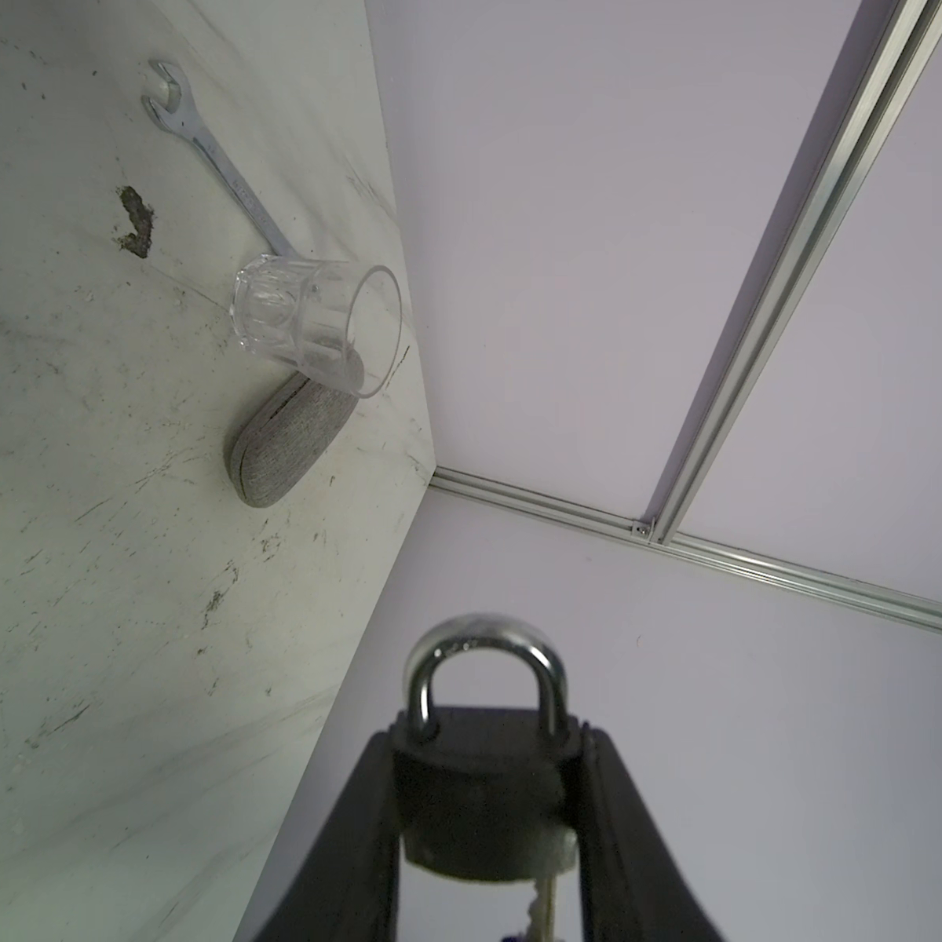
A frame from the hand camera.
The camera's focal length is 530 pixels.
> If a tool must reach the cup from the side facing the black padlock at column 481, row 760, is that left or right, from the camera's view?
right
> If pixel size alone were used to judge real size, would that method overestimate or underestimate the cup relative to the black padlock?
underestimate
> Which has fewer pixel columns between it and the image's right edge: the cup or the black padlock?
the black padlock
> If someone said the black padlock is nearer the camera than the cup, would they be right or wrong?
right
